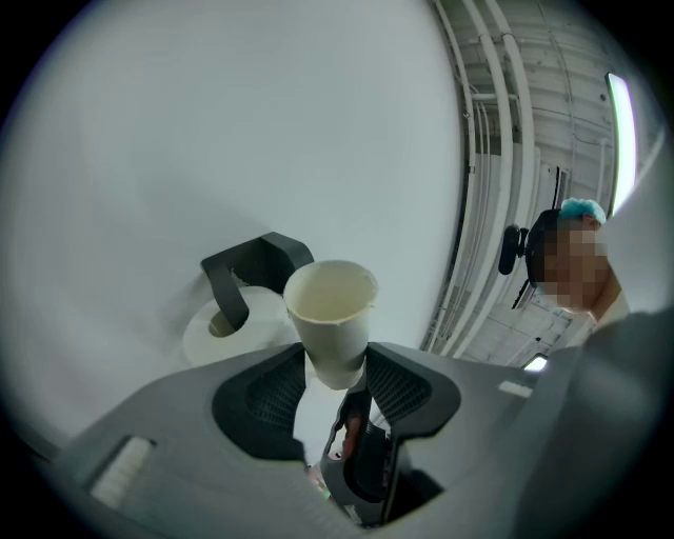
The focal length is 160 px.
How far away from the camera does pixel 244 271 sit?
0.627 feet

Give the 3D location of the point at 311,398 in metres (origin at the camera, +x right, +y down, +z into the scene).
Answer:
(-0.085, 0.423, 0.431)

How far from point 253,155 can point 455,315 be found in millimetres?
2373

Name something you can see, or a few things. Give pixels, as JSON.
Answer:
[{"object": "bare cream cardboard tube", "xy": [332, 306]}]

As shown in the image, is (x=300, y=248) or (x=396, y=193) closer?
(x=300, y=248)

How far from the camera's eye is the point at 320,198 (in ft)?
0.821

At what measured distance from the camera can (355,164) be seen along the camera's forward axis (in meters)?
0.272

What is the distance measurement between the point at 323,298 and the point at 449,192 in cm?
108.9

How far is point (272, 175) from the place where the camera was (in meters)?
0.188

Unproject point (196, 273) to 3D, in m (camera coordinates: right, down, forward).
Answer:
(-0.176, 0.005, 0.161)

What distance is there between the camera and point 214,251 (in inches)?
6.67

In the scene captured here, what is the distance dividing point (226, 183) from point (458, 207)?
5.174ft

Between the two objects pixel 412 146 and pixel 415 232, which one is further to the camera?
pixel 415 232

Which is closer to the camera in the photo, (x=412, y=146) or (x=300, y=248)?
(x=300, y=248)

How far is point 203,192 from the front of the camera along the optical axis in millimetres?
141

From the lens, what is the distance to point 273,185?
19.4 centimetres

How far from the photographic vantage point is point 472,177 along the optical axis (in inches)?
37.18

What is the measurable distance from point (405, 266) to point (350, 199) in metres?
0.404
